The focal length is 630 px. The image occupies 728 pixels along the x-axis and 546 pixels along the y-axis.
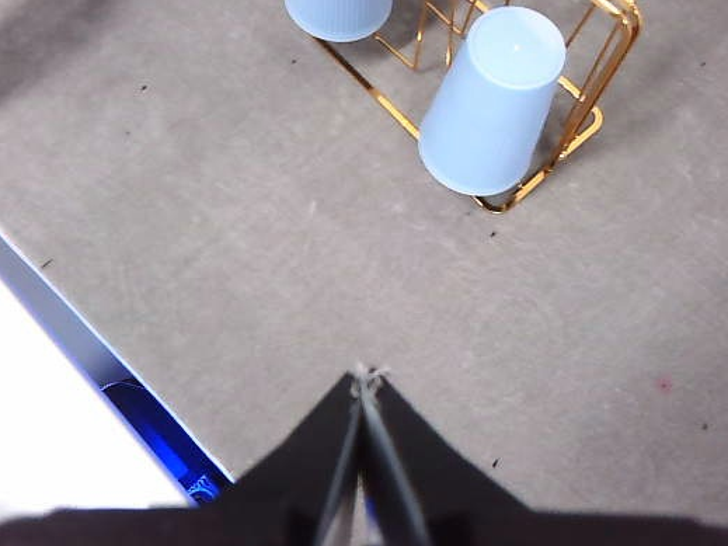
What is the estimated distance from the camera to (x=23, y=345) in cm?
44.8

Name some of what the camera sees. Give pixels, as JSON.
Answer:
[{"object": "rack", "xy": [606, 44]}]

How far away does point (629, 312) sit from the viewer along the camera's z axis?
462 mm

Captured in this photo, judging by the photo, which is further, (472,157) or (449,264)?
(449,264)

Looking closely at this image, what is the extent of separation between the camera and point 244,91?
506mm

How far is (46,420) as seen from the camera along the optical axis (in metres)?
0.433

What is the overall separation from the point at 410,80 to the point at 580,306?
0.734 feet

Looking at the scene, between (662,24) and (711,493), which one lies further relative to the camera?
(662,24)

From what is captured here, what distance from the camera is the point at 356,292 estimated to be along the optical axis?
461 mm

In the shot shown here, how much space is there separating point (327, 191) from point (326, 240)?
4.0 cm

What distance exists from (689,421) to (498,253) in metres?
0.175

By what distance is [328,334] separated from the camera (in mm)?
452

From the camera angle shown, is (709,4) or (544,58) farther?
(709,4)

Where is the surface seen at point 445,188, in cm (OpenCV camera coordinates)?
(6.3, -6.5, 48.8)

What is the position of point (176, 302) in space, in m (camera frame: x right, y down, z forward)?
(-0.134, 0.021, 0.454)

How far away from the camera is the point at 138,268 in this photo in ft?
1.510

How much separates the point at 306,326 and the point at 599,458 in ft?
0.723

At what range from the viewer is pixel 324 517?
0.082 metres
